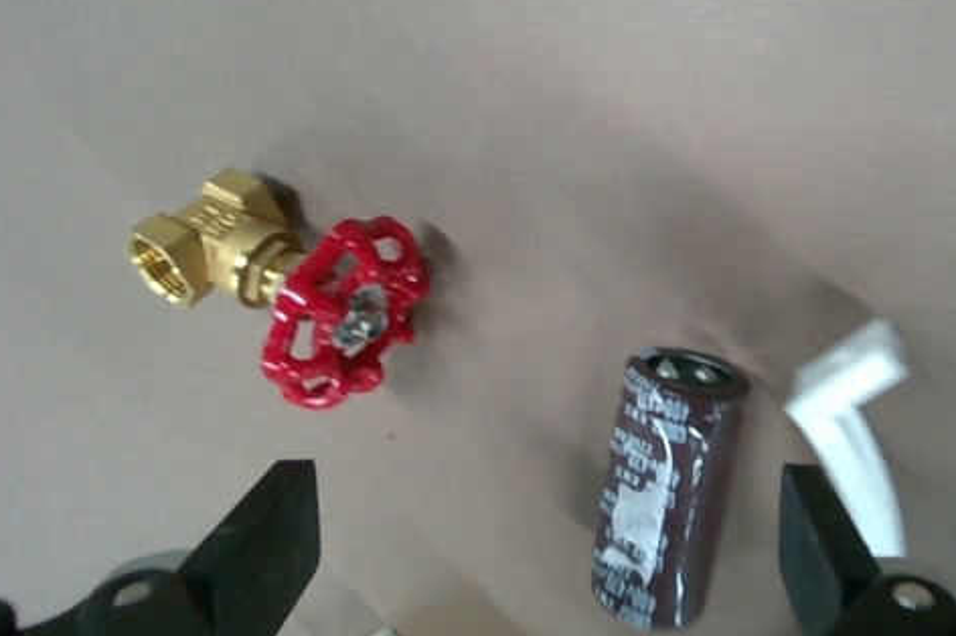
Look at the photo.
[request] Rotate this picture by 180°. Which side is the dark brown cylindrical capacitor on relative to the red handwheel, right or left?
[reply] Left
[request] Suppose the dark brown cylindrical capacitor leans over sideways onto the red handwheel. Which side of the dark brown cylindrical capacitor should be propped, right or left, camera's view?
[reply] Left
